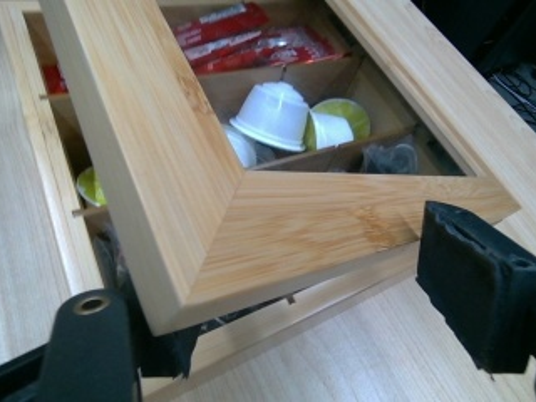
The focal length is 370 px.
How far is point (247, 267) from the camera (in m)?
0.073
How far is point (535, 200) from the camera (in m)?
0.357
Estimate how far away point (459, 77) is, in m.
0.436
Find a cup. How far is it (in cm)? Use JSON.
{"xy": [270, 119], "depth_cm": 22.1}
